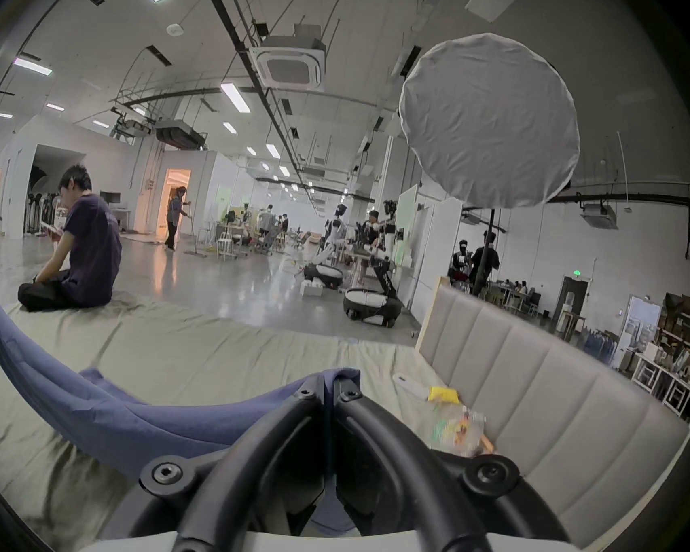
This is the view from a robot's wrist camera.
**Question:** How far off is the surface at (379, 432) from whoever took this picture?
**Answer:** 0.06 m.

**Question:** Which is farther away in this picture, the surface at (204, 296) or the surface at (175, 328)?
**Answer:** The surface at (204, 296).

**Question:** Which of the surface at (310, 342) and the surface at (370, 113) is the camera farther from?
**Answer:** The surface at (370, 113).

**Question:** How far are the surface at (370, 113) and the surface at (175, 328) from each other?
**Answer:** 6.86 m.

**Question:** Does the surface at (207, 249) lie beyond 3 m of the camera?
**Answer:** Yes.

**Question:** From where this photo was taken, how far away is the surface at (341, 319)?
**Answer:** 2.77 m.

**Question:** Quick check: how far is the surface at (204, 296) from the surface at (310, 342)?
**Answer:** 2.22 m.

